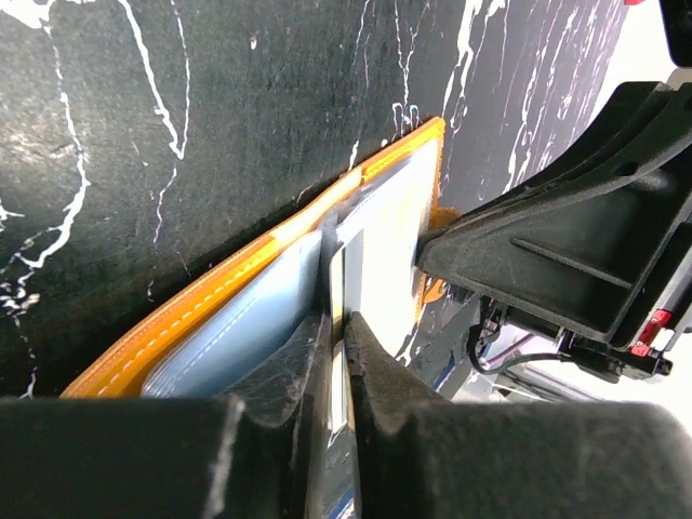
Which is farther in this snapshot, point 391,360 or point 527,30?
point 527,30

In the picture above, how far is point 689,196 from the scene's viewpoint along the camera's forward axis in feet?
0.54

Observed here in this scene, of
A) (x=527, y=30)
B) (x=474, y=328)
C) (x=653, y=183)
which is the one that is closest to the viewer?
(x=653, y=183)

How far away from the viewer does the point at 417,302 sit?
209 millimetres

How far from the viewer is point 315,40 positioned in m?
0.11

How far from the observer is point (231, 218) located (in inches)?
4.07

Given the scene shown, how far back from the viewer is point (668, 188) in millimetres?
170

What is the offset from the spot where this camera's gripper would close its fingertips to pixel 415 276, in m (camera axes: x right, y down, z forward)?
(0.032, -0.012, 0.044)

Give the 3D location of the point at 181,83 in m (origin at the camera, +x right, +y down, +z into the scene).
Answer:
(-0.028, -0.030, 0.080)

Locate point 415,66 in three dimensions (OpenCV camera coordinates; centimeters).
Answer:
(2.3, -6.2, 15.1)

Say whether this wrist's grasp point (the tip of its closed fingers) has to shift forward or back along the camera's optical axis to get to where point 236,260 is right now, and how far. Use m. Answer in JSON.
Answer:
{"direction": "back", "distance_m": 0.044}

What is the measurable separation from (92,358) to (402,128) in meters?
0.12

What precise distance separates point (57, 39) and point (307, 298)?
0.09m

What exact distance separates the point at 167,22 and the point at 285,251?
0.06m

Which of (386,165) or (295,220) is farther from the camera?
(386,165)

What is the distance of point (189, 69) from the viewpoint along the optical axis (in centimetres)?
8.1

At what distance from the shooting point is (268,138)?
0.10 meters

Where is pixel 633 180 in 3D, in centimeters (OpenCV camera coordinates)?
(10.2, -2.8, 16.6)

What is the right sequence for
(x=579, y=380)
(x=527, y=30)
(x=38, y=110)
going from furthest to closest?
(x=579, y=380)
(x=527, y=30)
(x=38, y=110)

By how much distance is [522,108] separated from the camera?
11.51 inches

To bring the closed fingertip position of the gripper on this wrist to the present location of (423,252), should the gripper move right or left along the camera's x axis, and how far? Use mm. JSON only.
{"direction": "right", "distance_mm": 33}

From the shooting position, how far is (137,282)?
0.287 feet

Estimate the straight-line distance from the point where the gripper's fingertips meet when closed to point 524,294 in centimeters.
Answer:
8.3

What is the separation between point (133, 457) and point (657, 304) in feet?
0.63

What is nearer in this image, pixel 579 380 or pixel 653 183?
pixel 653 183

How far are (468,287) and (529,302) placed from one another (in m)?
0.02
